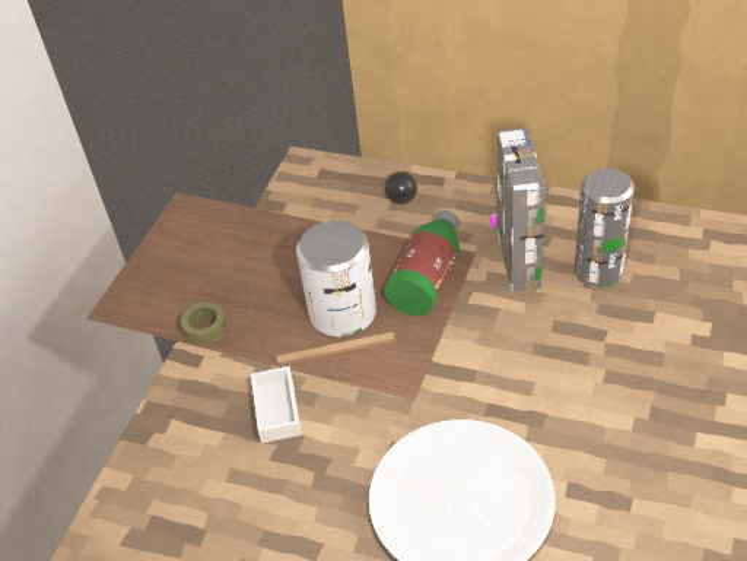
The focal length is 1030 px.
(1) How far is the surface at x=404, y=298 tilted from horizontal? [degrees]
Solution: 90 deg
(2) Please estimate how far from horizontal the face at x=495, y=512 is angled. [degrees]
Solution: 0 deg
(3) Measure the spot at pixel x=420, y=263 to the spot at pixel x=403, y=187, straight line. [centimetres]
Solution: 15.1 centimeters
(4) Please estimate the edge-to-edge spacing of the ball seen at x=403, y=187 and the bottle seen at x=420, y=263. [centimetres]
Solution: 5.5 centimeters
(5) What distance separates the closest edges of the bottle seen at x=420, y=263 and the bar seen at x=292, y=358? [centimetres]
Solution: 3.2 centimeters
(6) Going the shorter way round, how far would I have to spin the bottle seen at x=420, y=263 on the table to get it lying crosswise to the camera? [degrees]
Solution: 68 deg
